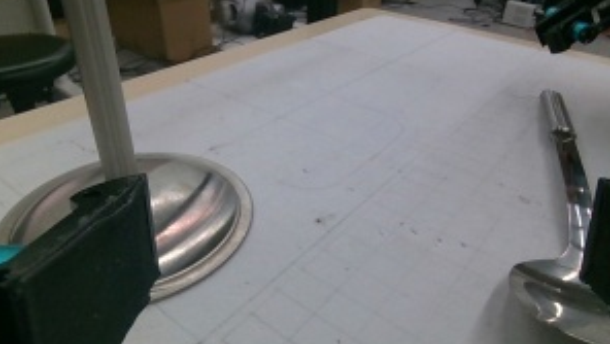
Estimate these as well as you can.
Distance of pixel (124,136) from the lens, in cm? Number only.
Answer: 24.5
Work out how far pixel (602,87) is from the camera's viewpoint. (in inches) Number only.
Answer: 19.4
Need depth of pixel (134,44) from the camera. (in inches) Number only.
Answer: 93.7
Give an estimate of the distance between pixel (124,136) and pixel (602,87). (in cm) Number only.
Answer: 51.0
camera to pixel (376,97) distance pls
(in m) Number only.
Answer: 0.450
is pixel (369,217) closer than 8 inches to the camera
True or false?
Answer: false
